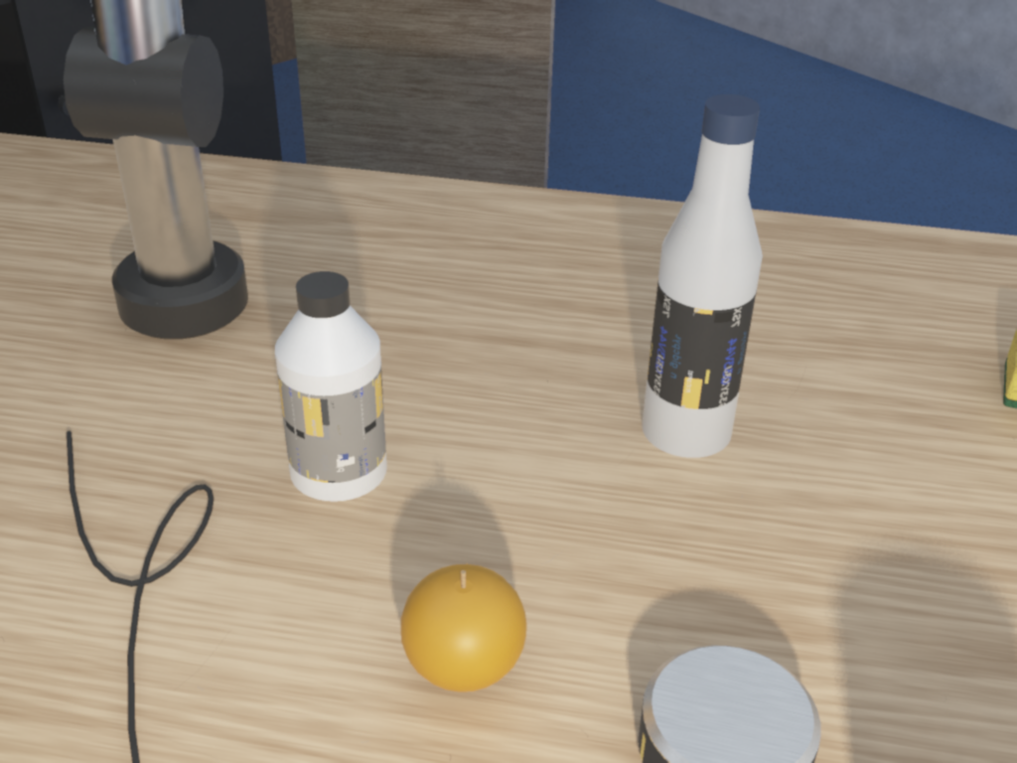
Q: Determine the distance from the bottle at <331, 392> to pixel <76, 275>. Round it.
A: The distance is about 0.36 m.
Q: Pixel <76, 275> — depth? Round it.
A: Roughly 0.93 m.
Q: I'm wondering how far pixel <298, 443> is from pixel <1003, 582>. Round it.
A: About 0.42 m.
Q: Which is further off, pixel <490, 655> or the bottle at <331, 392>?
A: Farther: the bottle at <331, 392>
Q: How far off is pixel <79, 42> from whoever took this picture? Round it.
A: Maybe 0.76 m.
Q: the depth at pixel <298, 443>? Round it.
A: About 0.71 m from the camera.
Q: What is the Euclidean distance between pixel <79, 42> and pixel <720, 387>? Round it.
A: About 0.47 m, straight-line.
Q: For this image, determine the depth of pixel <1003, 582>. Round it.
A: Its depth is about 0.68 m.
